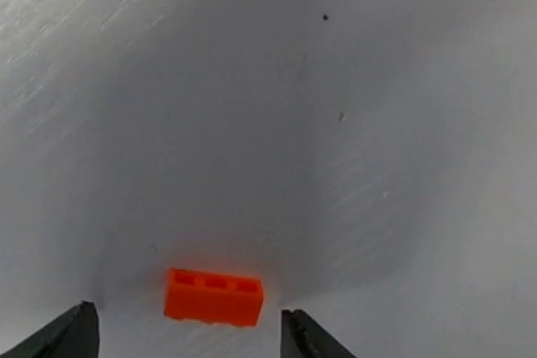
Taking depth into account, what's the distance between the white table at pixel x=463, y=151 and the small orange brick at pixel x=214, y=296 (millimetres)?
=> 68 millimetres
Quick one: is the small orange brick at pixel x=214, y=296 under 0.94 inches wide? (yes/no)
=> yes
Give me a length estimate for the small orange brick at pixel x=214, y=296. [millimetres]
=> 25 millimetres
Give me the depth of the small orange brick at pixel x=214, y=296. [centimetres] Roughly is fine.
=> 15 centimetres
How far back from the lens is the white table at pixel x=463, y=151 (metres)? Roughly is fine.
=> 0.14 metres
